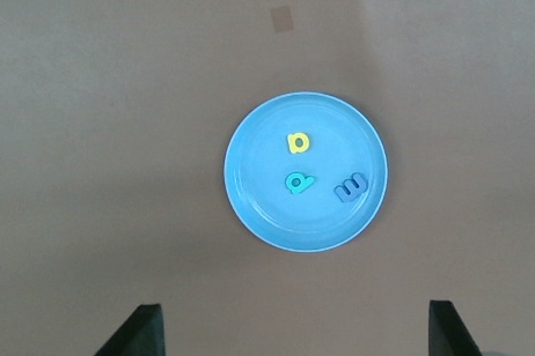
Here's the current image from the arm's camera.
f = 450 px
Prompt: The blue plate at (306,162): nearer than 30 cm to the end effector's fingertips? Return a boolean.
Response: False

